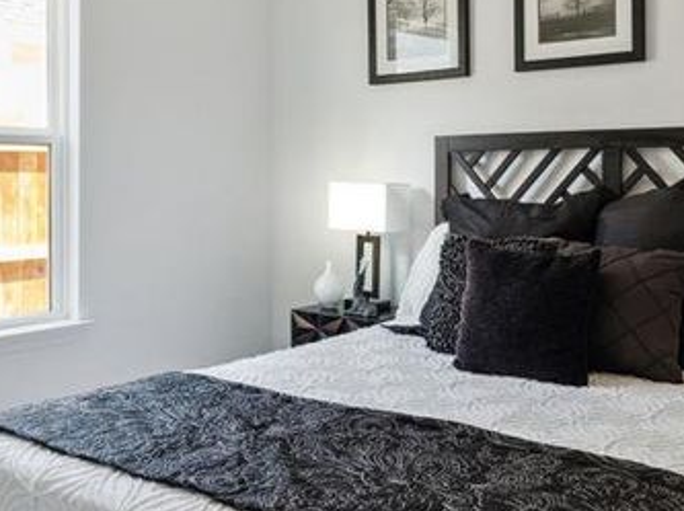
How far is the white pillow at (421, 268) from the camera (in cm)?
325.2
